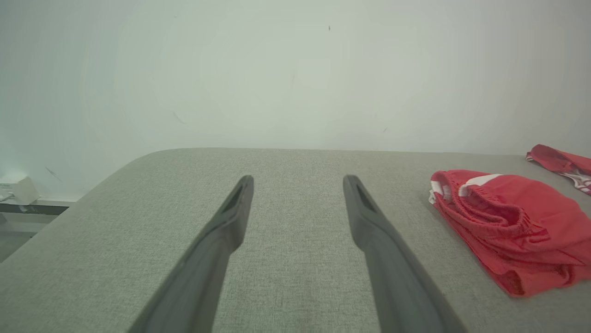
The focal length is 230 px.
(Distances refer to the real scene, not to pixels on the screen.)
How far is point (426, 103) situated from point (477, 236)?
497 mm

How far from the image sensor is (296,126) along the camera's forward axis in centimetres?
64.0

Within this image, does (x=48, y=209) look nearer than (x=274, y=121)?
No

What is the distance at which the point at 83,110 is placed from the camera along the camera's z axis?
24.00 inches

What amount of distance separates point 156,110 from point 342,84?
1.699 feet

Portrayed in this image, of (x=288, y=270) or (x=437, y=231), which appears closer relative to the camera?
(x=288, y=270)

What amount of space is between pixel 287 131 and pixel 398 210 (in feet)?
1.395

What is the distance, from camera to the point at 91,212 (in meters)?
0.305

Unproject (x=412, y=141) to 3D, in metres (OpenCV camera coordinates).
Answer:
(0.348, -0.103, 0.664)

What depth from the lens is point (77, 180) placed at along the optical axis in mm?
712

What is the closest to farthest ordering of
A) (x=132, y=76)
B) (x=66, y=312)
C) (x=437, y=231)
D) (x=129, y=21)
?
1. (x=66, y=312)
2. (x=437, y=231)
3. (x=129, y=21)
4. (x=132, y=76)

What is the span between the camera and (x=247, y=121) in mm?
633

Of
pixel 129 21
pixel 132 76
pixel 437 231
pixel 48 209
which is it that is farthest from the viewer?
pixel 48 209

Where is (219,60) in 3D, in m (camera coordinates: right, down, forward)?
(-0.195, -0.293, 0.562)

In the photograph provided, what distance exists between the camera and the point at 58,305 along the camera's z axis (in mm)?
188

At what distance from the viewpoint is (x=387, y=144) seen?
2.194 feet

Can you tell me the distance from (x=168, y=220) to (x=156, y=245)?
1.54 inches

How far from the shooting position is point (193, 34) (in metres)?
0.534

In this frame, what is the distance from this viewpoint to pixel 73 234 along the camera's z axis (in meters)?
0.267

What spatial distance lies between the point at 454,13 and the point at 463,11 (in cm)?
2.3

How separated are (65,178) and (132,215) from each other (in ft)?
2.270

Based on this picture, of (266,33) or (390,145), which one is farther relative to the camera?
(390,145)

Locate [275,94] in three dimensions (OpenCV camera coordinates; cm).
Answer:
(-5.4, -22.1, 60.0)
